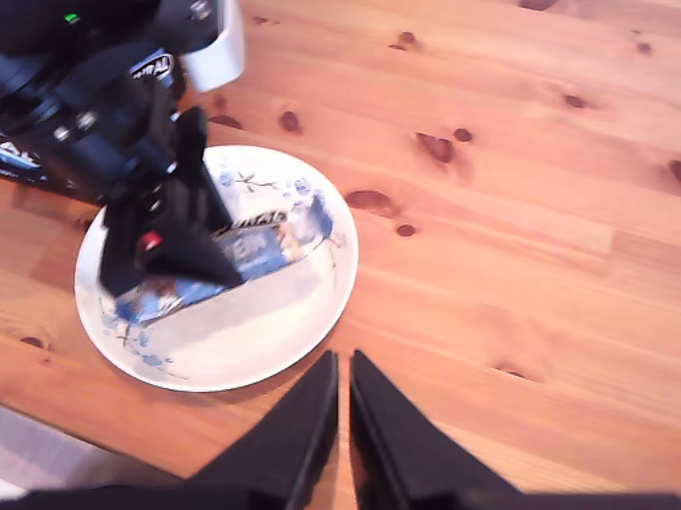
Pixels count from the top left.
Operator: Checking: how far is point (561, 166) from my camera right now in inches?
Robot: 19.6
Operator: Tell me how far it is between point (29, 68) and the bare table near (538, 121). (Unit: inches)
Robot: 16.1
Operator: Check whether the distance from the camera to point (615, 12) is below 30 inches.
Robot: Yes
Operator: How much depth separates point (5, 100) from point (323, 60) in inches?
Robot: 12.3
